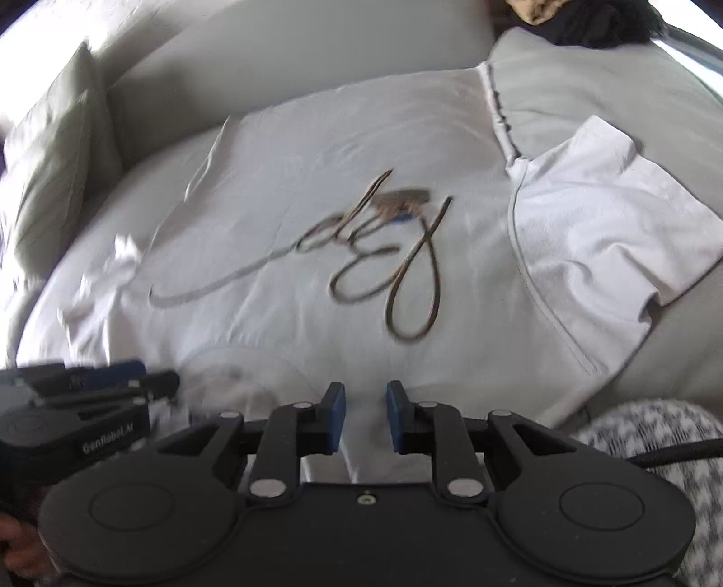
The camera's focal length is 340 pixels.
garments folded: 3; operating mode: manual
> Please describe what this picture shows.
A white T-shirt with a looping cord-like design on its front lies spread out on a grey sofa, with a dark two-fingered gripper in the foreground.
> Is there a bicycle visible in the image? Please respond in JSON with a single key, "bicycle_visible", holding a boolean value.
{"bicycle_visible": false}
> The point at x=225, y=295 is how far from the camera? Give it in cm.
Approx. 23.9 cm
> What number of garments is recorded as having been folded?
The record states that 3 garments have been folded.
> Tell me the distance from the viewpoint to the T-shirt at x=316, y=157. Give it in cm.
Approx. 35.2 cm
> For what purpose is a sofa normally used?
A sofa is normally used for sitting or reclining.
